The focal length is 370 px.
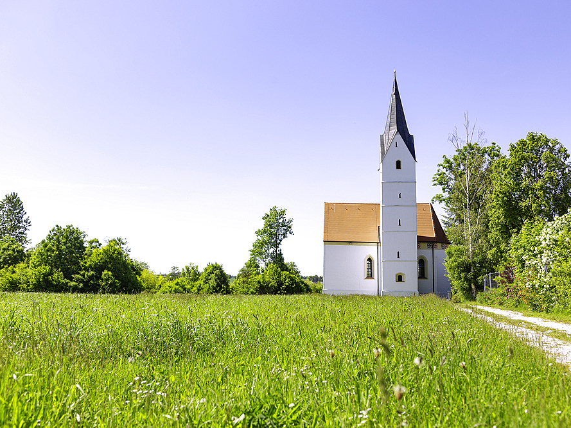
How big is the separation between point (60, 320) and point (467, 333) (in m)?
6.04

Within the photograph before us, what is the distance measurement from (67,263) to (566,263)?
26367 mm

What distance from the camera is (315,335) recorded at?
5237 mm

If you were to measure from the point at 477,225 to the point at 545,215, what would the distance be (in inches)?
163

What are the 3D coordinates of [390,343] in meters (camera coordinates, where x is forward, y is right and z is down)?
(4.56, 1.30, 1.61)

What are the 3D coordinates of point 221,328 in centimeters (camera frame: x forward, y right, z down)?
(545, -94, 171)

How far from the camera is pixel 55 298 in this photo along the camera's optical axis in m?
10.6

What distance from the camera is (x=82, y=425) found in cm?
249

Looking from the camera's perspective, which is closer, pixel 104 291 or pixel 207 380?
pixel 207 380

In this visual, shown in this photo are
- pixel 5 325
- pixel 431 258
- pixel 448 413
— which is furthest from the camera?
pixel 431 258

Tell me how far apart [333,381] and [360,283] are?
35.0 metres

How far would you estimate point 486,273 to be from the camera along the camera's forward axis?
2353 cm

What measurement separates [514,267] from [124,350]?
18648mm

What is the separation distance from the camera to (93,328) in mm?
5167

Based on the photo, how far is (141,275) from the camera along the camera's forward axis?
30.8 m

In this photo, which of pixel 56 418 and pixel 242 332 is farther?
pixel 242 332

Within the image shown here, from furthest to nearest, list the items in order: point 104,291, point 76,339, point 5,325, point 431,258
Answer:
point 431,258 → point 104,291 → point 5,325 → point 76,339

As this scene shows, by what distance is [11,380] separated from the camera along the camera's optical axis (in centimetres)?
285

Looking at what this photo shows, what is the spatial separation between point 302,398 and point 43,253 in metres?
25.7

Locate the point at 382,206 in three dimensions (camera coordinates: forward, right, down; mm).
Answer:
(35162, 9285, -666)

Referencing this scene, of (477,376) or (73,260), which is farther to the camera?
(73,260)

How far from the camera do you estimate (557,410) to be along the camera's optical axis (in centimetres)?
235

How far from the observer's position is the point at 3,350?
138 inches
